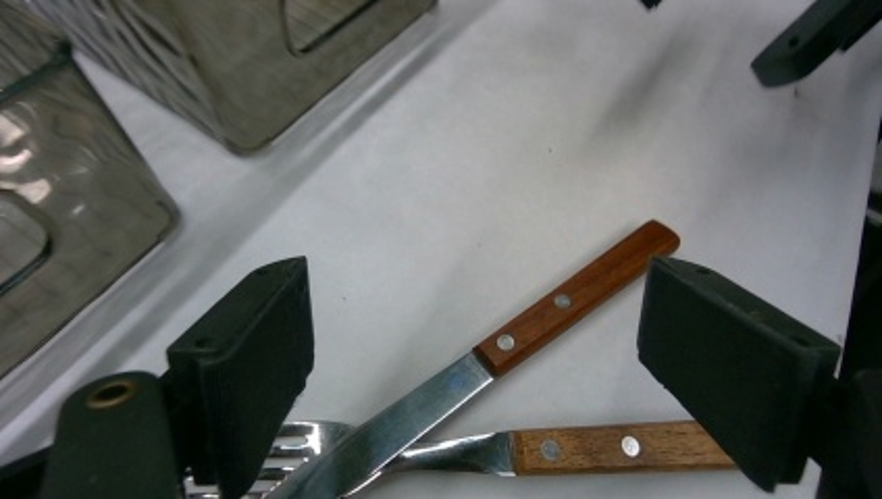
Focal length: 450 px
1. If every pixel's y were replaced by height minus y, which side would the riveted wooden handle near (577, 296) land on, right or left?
right
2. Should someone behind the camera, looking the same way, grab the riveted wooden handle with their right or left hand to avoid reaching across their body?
right
